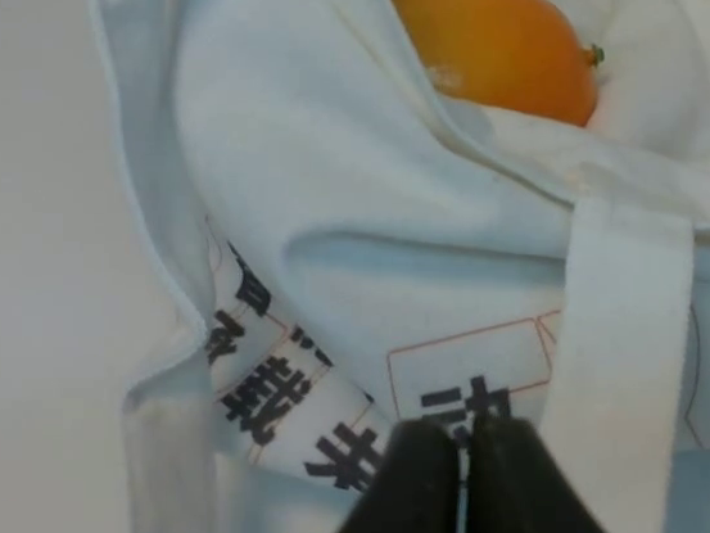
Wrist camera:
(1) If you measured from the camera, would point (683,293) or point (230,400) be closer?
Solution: Point (683,293)
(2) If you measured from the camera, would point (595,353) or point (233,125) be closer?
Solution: Point (595,353)
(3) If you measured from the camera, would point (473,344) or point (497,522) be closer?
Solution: Point (497,522)
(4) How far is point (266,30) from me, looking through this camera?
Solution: 22.2 cm
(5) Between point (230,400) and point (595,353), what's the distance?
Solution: 9.5 cm
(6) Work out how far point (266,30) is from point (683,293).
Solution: 9.2 cm
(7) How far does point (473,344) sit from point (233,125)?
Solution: 6.3 cm
